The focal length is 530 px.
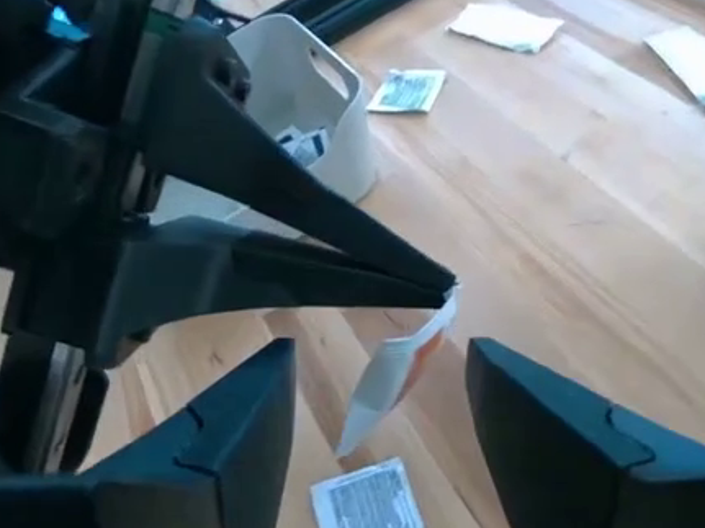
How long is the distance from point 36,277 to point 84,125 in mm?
33

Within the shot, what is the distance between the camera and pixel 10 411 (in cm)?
11.5

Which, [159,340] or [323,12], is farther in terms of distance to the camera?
[323,12]

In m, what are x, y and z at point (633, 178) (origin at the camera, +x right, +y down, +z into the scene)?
(0.174, -0.053, 0.331)

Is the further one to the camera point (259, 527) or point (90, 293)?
point (90, 293)

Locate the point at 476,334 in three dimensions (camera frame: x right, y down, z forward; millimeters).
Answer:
(70, 40, 300)

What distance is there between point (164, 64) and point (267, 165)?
28mm

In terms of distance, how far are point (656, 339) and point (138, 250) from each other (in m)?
0.266

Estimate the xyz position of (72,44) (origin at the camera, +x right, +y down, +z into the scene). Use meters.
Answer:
(-0.055, -0.043, 0.102)

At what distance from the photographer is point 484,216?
0.342 m

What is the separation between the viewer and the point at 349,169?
0.344m

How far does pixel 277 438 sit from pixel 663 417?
0.237 meters

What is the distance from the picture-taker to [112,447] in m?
0.316

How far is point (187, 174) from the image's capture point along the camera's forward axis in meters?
0.106

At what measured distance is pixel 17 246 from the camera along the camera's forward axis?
10.2 cm

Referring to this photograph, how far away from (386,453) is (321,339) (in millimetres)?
79

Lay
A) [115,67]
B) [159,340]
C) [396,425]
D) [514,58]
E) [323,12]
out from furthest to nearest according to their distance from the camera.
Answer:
[323,12] → [514,58] → [159,340] → [396,425] → [115,67]

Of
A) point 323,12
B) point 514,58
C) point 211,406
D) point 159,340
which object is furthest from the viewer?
point 323,12

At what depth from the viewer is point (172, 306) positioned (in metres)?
0.113

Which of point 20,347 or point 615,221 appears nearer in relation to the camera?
point 20,347

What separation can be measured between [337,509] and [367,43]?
38.3cm

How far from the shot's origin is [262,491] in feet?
0.254

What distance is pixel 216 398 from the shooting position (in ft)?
0.252
